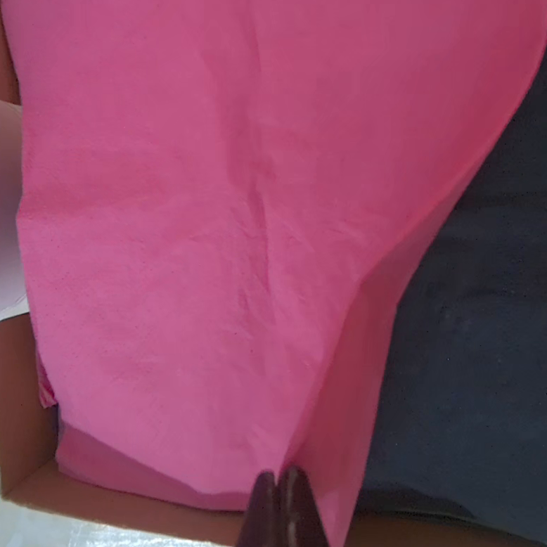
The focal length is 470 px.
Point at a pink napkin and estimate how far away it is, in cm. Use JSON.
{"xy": [278, 45], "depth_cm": 15.3}
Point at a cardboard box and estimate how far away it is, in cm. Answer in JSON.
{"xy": [391, 540], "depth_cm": 15.7}
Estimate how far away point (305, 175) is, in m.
0.15
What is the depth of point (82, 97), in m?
0.17
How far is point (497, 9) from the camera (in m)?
0.14
